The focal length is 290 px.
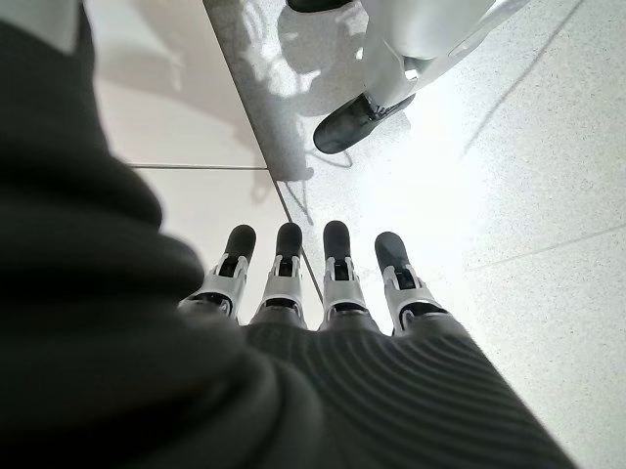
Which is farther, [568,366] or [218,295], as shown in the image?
[568,366]

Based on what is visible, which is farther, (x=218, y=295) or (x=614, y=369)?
(x=614, y=369)

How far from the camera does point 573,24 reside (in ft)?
1.401

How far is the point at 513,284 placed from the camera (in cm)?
50.8

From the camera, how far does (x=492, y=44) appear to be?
45.5 centimetres

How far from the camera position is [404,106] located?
1.599 feet

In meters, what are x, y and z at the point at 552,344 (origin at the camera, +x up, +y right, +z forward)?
(-0.188, 0.454, 0.498)

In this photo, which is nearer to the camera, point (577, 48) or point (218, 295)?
point (218, 295)

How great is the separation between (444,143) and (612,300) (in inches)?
15.01

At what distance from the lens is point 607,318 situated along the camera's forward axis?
47.6 cm

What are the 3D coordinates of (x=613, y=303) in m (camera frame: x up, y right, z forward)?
(-0.113, 0.540, 0.471)

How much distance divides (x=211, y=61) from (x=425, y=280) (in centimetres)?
50.0

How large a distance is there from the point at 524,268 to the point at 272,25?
60.6 centimetres

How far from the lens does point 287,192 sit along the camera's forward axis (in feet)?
1.817

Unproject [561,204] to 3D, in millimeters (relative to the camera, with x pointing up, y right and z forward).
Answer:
(50, 446, 474)

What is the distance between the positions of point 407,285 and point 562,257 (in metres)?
0.573

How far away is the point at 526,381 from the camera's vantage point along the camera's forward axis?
0.507m

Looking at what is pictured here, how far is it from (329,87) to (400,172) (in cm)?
19.4

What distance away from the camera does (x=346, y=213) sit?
0.540 meters

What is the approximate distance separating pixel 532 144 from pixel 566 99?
0.079 m

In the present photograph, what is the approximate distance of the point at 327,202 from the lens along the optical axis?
0.544m
